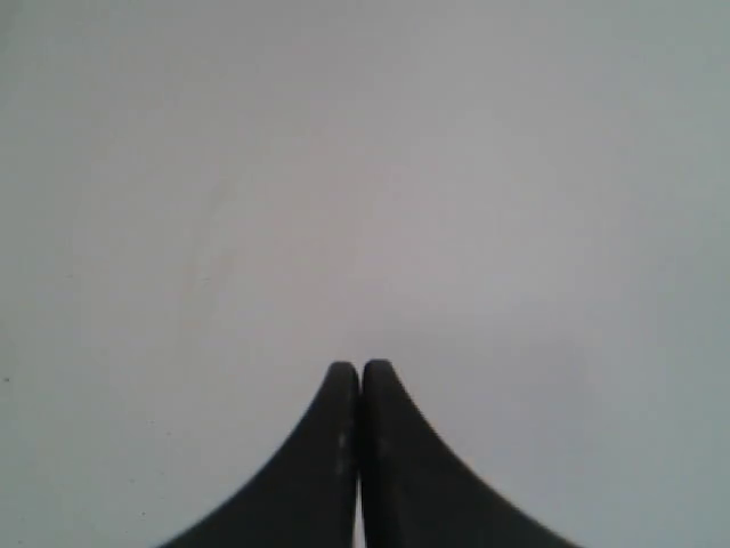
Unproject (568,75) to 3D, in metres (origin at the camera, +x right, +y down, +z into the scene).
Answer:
(0.139, -0.119, 0.385)

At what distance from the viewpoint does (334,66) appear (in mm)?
403

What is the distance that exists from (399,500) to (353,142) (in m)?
0.34

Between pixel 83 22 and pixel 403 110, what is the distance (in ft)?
0.84

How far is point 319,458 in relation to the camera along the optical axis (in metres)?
0.08

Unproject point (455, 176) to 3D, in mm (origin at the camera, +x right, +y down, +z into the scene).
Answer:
(62, -50, 375)

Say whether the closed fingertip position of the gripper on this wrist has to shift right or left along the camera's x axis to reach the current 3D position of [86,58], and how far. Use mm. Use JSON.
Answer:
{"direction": "left", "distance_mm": 206}

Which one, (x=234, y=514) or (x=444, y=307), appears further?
(x=444, y=307)

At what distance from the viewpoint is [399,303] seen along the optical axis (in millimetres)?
359

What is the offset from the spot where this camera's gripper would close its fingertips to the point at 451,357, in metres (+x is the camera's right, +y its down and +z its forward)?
(0.055, 0.034, 0.228)

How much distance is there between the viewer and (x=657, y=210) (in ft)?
1.17

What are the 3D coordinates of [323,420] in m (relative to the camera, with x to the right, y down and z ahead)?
(-0.006, 0.027, 0.090)

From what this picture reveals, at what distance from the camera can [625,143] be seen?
1.212 ft

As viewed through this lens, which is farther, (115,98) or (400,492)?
(115,98)

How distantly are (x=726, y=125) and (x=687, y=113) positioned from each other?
25 millimetres

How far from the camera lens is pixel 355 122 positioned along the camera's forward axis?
391 millimetres

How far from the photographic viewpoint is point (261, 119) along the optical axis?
1.308ft

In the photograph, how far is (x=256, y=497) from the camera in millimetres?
70

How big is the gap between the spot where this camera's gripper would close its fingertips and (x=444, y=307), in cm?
24.1

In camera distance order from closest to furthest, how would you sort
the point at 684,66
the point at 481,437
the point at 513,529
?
1. the point at 513,529
2. the point at 481,437
3. the point at 684,66

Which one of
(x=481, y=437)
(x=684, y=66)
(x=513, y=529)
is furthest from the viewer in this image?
(x=684, y=66)

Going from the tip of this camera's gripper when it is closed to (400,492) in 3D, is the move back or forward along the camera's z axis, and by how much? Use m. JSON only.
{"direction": "back", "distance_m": 0.049}

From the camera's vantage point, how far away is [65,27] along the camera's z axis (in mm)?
432

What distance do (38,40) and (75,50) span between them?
33 mm

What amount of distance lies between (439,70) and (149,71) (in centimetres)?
21.1

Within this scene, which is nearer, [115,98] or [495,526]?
[495,526]

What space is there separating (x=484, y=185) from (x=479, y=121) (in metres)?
0.05
